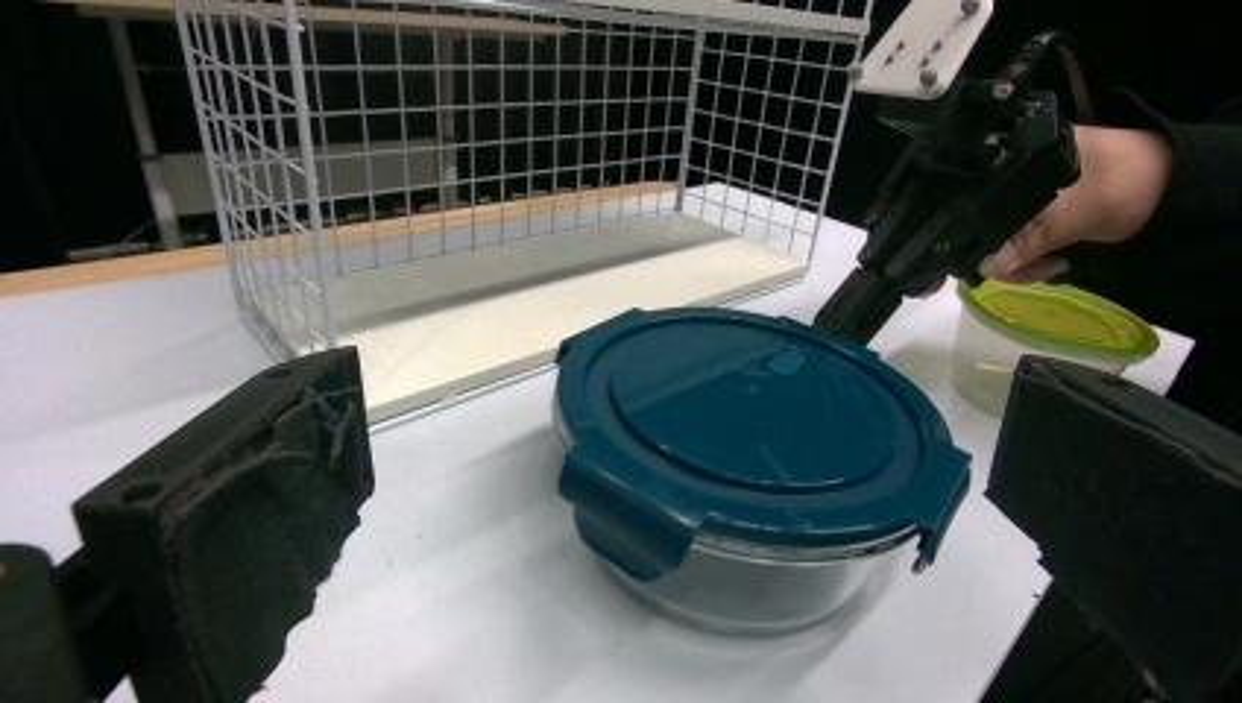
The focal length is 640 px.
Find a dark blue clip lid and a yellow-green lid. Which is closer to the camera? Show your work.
Dark blue clip lid: pixel (754, 440), depth ≈ 21.6 cm
Yellow-green lid: pixel (1044, 329), depth ≈ 35.9 cm
Compare the depths: 21.6 < 35.9
Closer to the camera: dark blue clip lid
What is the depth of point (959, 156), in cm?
29.2
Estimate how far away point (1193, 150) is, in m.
0.307
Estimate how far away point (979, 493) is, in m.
0.314
